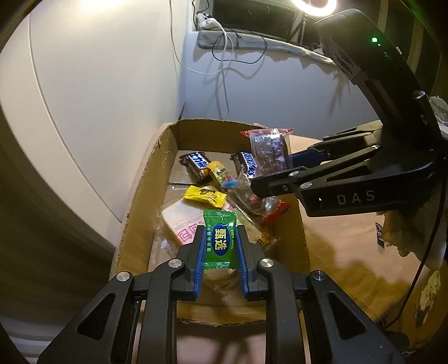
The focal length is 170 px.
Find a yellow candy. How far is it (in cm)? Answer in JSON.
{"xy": [204, 196], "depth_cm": 18.8}
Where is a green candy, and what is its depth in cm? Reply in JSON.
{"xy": [220, 240], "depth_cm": 11.2}
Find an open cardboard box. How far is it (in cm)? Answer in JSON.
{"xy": [146, 179], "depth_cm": 18.6}
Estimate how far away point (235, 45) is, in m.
0.472
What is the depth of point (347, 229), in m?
0.221
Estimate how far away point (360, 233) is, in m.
0.217
